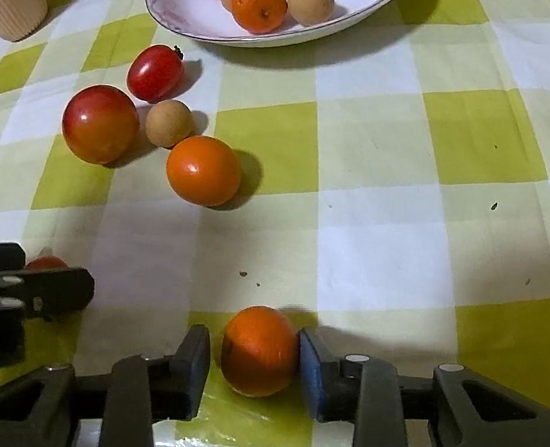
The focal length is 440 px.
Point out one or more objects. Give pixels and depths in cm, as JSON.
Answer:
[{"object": "small orange", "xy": [260, 349], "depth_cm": 12.7}, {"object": "cloth", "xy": [510, 156], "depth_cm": 18.7}]

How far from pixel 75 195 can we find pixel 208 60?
0.115 m

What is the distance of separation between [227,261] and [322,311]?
4.9 centimetres

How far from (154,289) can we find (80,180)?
0.287 ft

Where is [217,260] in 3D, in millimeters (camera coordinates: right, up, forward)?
(-26, -16, 194)

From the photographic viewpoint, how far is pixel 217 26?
25.7 cm

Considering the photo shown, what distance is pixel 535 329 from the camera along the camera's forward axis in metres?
0.150

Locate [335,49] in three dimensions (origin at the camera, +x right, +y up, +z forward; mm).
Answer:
(36, 101, 239)

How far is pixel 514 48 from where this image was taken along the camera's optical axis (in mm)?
213

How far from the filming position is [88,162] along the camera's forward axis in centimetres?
21.9

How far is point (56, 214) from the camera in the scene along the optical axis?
8.80 inches

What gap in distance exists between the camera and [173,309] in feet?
0.612

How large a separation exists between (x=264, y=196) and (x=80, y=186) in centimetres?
10.8

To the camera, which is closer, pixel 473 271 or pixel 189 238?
pixel 473 271

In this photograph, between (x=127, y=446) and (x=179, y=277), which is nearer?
(x=127, y=446)

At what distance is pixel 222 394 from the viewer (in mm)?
165

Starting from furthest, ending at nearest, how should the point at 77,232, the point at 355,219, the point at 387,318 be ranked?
1. the point at 77,232
2. the point at 355,219
3. the point at 387,318

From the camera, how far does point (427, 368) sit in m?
0.154
